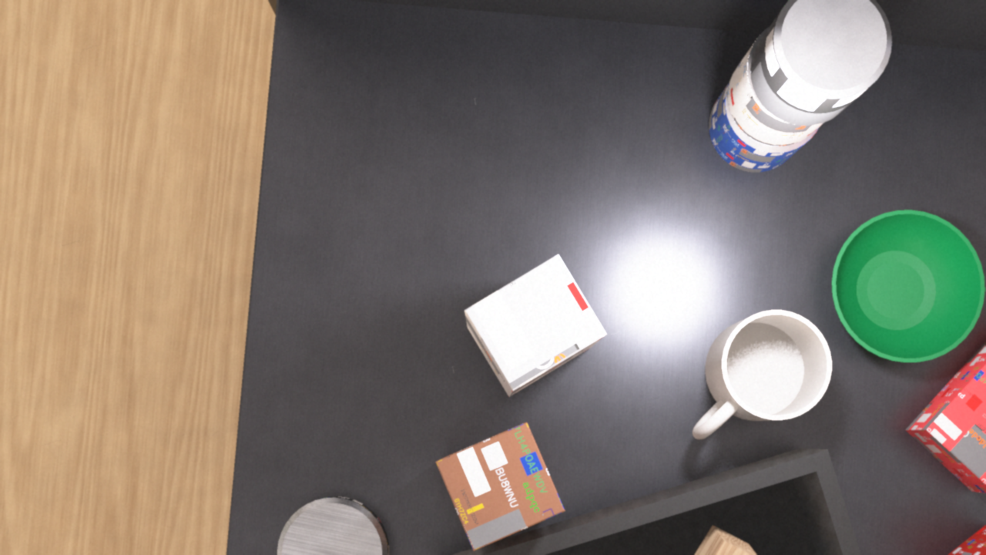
Input: In the actual world, the can near (819,58) is how far from pixel (523,122)?
Output: About 38 cm, straight-line.
Input: depth check: the box near (500,486) vs pixel (97,231), which is farther
Output: pixel (97,231)
Input: Please compute the straight-line distance between the mug near (765,370) and the box near (500,486).
Output: Around 30 cm.
Input: Along the viewing direction, how far away is the can near (819,58)?
Output: It's about 114 cm away.
Input: How much is the distance from pixel (850,59) to pixel (363,11)?
Output: Somewhere around 48 cm.
Input: How far back from the lens is the mug near (765,370)?
Output: 145 cm.
Input: checking depth order, pixel (155,302) or pixel (868,272) nearer the camera?
Output: The nearer one is pixel (868,272).
